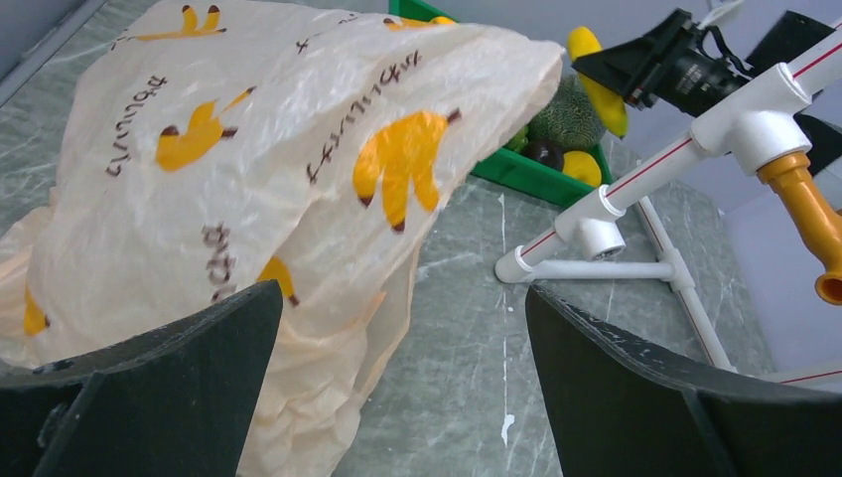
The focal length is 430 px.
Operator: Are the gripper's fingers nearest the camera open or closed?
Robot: They are open, with a wide gap between them.
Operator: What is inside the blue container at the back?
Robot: The container is green, not blue; it holds what looks like fruit and vegetables.
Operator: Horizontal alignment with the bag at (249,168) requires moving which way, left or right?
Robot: Left.
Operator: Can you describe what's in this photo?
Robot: A pale plastic bag printed with yellow bananas takes up much of the left side, above a grey, marbled surface. Behind it is a green container of what looks like fruit and vegetables, with another black gripper holding a yellow item over it. On the right is a frame of white pipes with an orange-brown fitting attached.
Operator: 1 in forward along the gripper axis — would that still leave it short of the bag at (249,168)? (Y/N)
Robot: Y.
